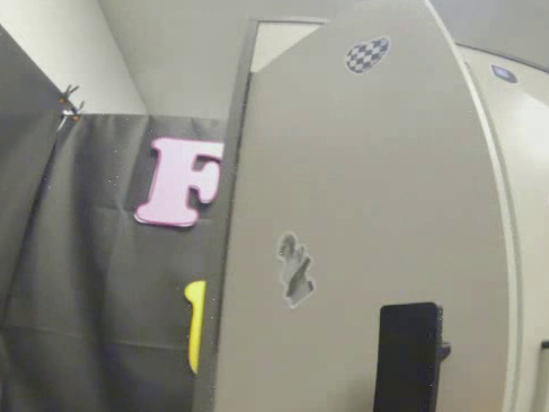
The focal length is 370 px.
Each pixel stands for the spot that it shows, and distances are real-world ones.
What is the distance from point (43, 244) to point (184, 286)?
449mm

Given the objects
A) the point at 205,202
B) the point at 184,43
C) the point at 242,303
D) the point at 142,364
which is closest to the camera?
the point at 242,303

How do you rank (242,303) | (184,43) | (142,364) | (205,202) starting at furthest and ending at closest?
(184,43), (205,202), (142,364), (242,303)

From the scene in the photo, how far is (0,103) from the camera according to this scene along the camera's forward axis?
0.81m

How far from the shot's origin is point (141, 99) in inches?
110.76

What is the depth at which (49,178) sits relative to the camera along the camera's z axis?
99.4cm

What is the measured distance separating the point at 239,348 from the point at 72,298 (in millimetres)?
743

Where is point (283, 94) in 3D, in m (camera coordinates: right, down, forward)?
(0.011, -0.146, 0.395)

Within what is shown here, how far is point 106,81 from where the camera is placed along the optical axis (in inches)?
83.97

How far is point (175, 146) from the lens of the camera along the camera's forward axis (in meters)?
1.14

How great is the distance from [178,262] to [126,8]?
210.7 cm

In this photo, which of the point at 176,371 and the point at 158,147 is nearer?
the point at 176,371

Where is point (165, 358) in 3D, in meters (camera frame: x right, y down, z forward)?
(-0.277, 0.429, 0.802)

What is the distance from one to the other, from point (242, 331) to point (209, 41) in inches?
97.12

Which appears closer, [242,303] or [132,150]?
[242,303]

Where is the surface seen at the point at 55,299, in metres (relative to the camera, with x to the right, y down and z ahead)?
(-0.594, 0.265, 0.817)

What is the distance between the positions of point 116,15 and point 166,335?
7.711 feet

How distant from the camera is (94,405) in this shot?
700 mm

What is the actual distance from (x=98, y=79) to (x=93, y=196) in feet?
4.87

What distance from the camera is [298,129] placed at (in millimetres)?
349

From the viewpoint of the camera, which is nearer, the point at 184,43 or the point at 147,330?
the point at 147,330

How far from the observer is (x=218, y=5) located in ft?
6.39

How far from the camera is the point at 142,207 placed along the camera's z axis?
1.01 metres
